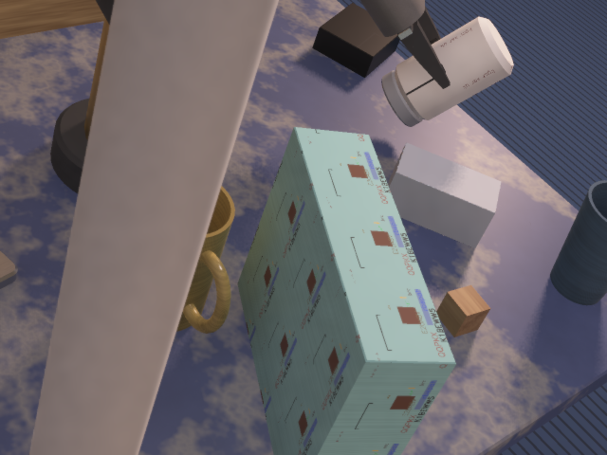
Compute the depth of the box near [355, 41] in camera coordinates. -> 108.8 cm.
Which one is closer up, the spot at pixel [388, 434] or the jar near [463, 66]? -> The spot at pixel [388, 434].
What's the range from the camera to the spot at pixel [230, 364]? -> 75.4 cm.
Estimate how far from the lens the block near [443, 195] is. -> 91.1 cm.
Give me the difference in range between the spot at pixel [301, 255] and the spot at pixel [179, 39], the first being farther. -> 41.6 cm.
